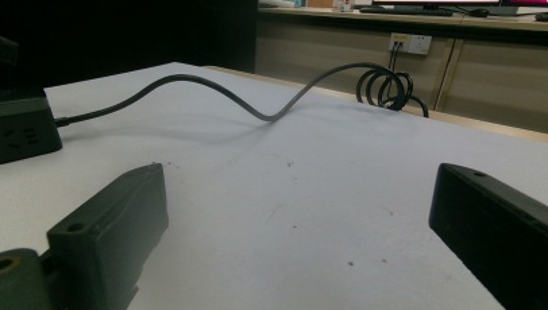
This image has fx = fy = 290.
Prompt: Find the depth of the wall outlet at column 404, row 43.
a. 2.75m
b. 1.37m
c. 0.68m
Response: b. 1.37m

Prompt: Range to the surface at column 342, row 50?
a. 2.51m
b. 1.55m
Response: b. 1.55m

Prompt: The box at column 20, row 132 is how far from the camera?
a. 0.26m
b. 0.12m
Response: a. 0.26m

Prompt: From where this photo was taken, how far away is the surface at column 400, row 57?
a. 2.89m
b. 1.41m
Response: b. 1.41m

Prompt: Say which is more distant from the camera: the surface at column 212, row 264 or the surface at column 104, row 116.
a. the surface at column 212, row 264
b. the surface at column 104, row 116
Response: b. the surface at column 104, row 116

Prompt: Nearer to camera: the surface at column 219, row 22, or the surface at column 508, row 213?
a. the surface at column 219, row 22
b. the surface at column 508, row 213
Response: b. the surface at column 508, row 213

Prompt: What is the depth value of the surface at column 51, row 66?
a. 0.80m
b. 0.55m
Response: a. 0.80m

